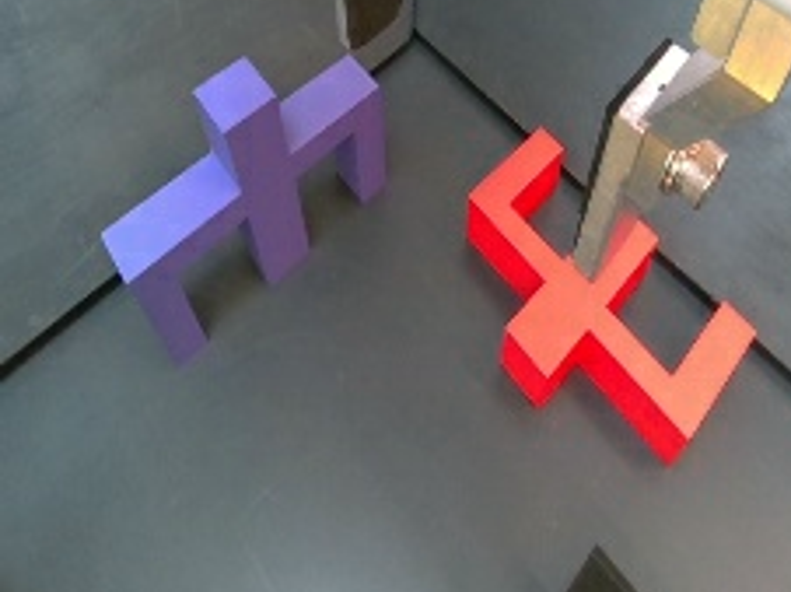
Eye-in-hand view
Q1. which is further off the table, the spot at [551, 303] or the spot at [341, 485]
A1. the spot at [551, 303]

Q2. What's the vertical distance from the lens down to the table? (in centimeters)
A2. 28.6 centimetres

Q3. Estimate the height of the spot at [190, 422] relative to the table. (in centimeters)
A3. 0.0 centimetres

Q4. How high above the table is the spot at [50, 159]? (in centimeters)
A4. 5.6 centimetres

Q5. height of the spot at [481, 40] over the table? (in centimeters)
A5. 2.4 centimetres

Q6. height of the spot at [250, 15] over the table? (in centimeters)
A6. 5.8 centimetres

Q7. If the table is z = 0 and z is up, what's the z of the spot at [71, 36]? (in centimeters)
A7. 8.6 centimetres

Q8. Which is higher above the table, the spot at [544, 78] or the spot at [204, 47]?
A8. the spot at [204, 47]

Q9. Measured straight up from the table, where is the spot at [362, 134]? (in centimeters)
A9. 4.7 centimetres

